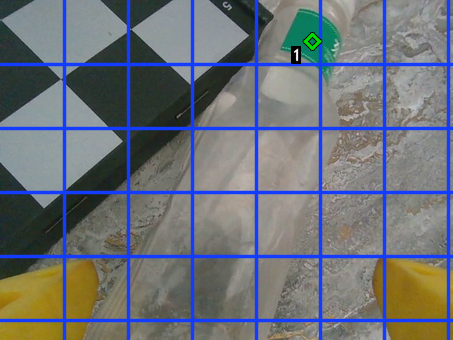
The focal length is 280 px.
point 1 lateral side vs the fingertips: right
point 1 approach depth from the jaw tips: 7.8cm
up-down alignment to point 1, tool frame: 7.0cm up
